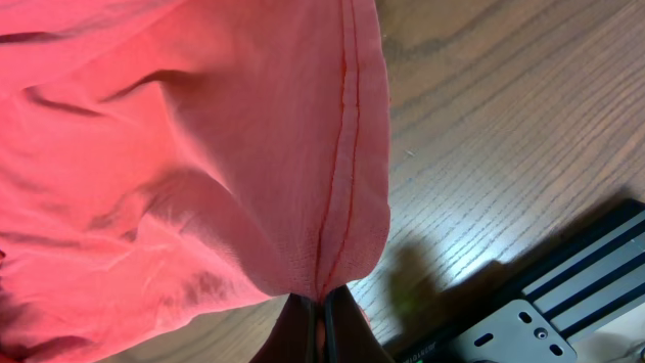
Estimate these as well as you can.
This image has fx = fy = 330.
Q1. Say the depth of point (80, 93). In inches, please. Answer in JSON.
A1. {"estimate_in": 10.6}

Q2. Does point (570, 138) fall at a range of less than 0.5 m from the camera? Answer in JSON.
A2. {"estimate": true}

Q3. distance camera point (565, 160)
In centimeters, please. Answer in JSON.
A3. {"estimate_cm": 24.6}

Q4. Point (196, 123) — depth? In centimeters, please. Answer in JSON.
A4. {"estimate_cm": 25.7}

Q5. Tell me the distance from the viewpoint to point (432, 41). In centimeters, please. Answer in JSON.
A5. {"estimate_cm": 24.1}

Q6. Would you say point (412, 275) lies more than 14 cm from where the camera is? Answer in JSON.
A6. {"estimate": true}

